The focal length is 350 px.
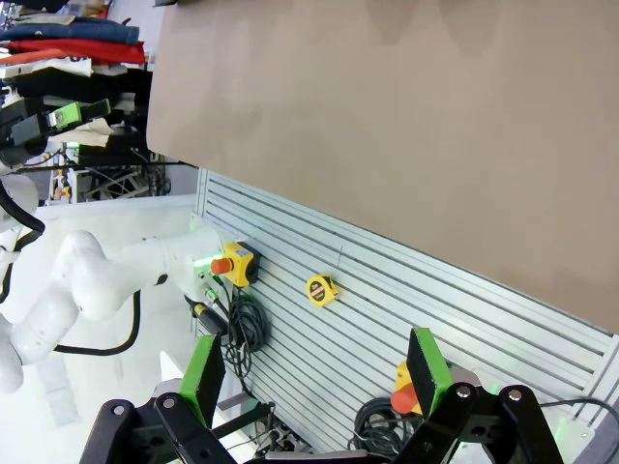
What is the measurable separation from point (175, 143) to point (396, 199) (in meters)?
0.558

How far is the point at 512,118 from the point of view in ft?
0.944

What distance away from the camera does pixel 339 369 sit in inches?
26.75

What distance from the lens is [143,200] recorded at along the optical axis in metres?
1.948

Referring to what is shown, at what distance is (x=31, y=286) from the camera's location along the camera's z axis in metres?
1.362

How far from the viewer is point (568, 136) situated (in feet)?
0.825

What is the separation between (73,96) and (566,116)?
1756 millimetres

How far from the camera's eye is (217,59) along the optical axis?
0.598 metres

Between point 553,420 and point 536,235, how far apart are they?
1.043 ft

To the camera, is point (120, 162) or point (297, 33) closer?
point (297, 33)

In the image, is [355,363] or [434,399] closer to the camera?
[434,399]

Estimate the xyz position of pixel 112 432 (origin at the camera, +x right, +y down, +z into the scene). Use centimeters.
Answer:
(-5.5, 5.4, 7.7)

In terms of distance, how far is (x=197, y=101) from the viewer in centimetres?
65.7

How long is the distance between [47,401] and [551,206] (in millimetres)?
2212

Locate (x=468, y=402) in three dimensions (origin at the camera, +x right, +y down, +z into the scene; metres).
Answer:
(0.048, 0.049, 0.089)

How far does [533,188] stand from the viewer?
0.936ft

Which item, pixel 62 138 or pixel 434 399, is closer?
pixel 434 399

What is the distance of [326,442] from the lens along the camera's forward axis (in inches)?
29.02

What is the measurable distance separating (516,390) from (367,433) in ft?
1.968

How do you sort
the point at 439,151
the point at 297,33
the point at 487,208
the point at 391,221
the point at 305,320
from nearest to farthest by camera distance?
1. the point at 487,208
2. the point at 439,151
3. the point at 391,221
4. the point at 297,33
5. the point at 305,320

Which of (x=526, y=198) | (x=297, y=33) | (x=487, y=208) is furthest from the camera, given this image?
(x=297, y=33)

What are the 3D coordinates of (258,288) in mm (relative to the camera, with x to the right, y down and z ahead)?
(-118, 117, 818)

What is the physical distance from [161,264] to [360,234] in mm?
474
